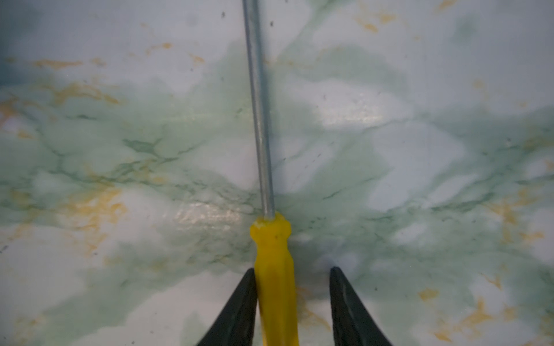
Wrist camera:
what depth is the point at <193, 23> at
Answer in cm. 7.3 cm
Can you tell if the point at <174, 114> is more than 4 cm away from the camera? Yes
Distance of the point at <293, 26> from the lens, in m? 0.074 m
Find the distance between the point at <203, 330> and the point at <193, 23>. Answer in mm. 141 mm
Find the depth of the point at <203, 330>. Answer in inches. 4.3 in
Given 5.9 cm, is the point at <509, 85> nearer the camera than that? No
